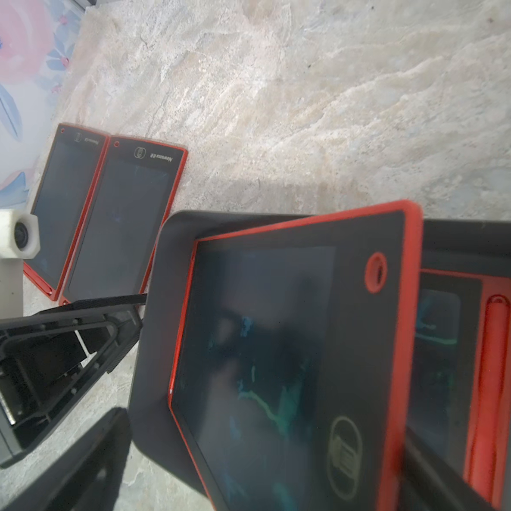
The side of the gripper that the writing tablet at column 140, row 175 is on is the left.
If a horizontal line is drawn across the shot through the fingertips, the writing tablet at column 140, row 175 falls above it.
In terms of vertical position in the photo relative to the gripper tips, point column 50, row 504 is further down.
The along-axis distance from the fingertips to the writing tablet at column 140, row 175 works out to 29.3 centimetres.
